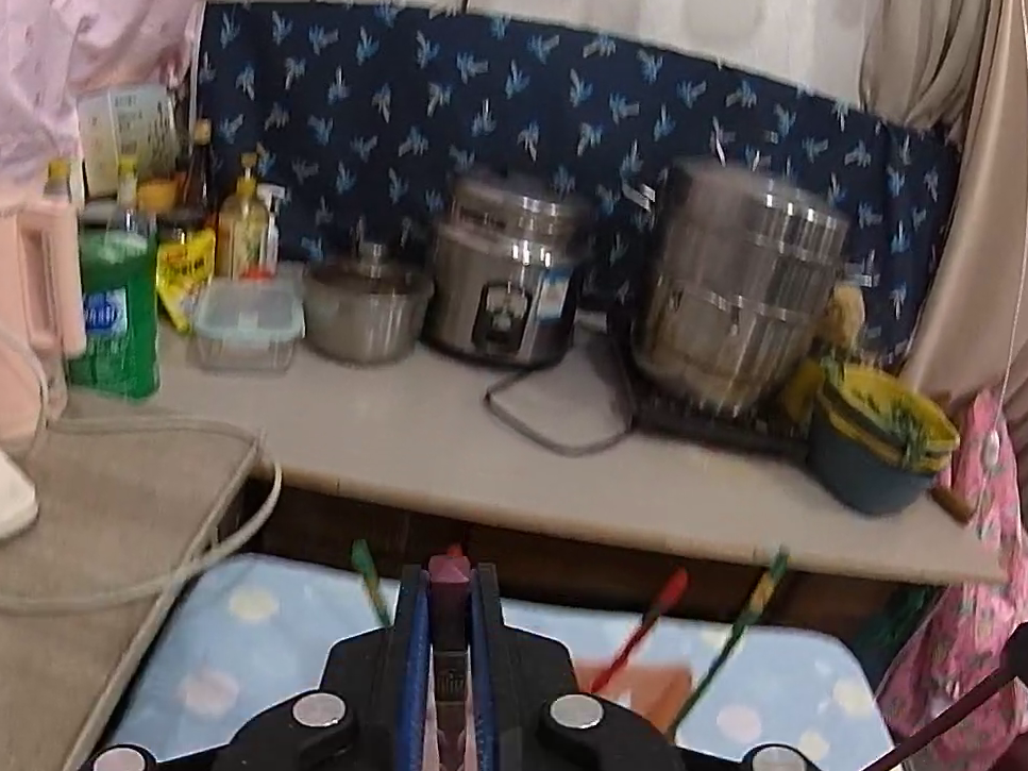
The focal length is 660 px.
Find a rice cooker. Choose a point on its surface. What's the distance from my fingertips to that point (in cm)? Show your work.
Where the fingertips would meet: pixel (447, 583), depth ≈ 13.1 cm
Rice cooker: pixel (508, 242), depth ≈ 86.4 cm
Ahead = object depth - fingertip depth = 86.4 - 13.1 = 73.3 cm
Right of the fingertips ≈ 8.1 cm
Down from the fingertips ≈ -26.4 cm
Straight-line distance = √(ahead² + right² + down²) = √(73.3² + 8.1² + (-26.4)²) = 78.3 cm
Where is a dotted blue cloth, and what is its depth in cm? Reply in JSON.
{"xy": [248, 641], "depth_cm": 50.9}
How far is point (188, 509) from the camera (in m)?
0.55
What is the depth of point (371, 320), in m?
0.87
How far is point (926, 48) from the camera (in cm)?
85.1
